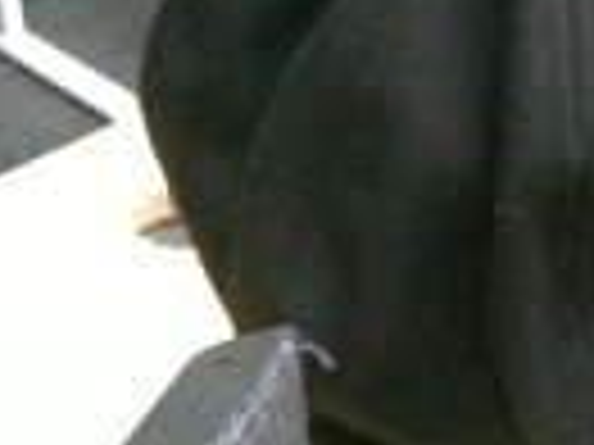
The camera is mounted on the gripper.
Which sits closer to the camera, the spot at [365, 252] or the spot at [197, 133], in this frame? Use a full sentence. Between the spot at [365, 252] and the spot at [197, 133], the one that comes first in depth is the spot at [365, 252].
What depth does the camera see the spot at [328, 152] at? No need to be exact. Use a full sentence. The spot at [328, 152] is at a depth of 0.23 m.
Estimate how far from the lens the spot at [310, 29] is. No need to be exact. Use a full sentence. The camera depth at the spot at [310, 29] is 0.24 m.
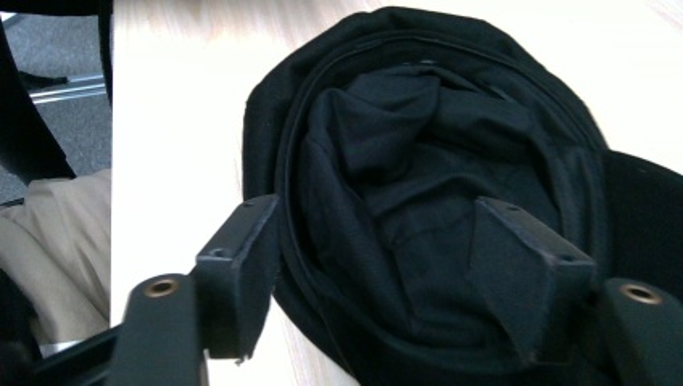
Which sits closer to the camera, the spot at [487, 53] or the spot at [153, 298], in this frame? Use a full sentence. Between the spot at [487, 53] and the spot at [153, 298], the one that comes first in depth is the spot at [153, 298].
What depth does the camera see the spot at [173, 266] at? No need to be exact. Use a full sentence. The spot at [173, 266] is at a depth of 0.20 m.
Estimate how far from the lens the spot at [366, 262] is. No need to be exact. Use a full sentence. The camera depth at the spot at [366, 262] is 0.16 m.
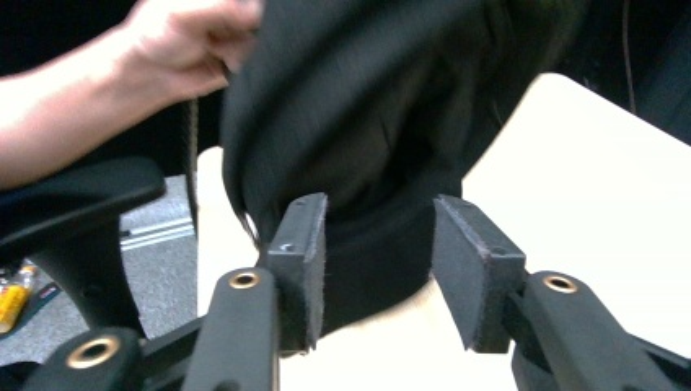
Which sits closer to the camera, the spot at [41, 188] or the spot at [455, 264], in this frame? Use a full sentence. Between the spot at [41, 188] and the spot at [455, 264], the one that comes first in depth is the spot at [455, 264].
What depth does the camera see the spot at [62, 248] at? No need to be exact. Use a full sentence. The spot at [62, 248] is at a depth of 0.39 m.
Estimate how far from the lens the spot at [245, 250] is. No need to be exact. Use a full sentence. The camera depth at the spot at [245, 250] is 0.36 m.
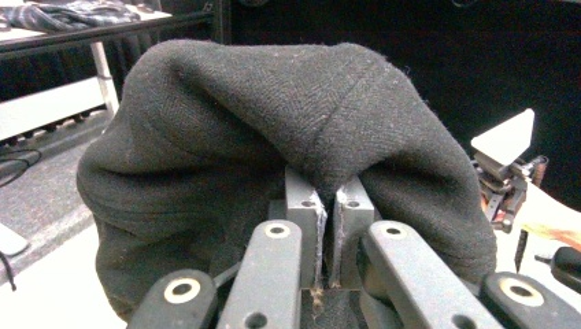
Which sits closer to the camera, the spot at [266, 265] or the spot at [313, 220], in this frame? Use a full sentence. Between the spot at [266, 265] and the spot at [313, 220], the one that comes first in depth is the spot at [266, 265].
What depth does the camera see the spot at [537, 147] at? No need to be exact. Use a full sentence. The spot at [537, 147] is at a depth of 1.16 m.
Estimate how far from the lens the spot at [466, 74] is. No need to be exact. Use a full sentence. The camera depth at the spot at [466, 74] is 1.16 m.
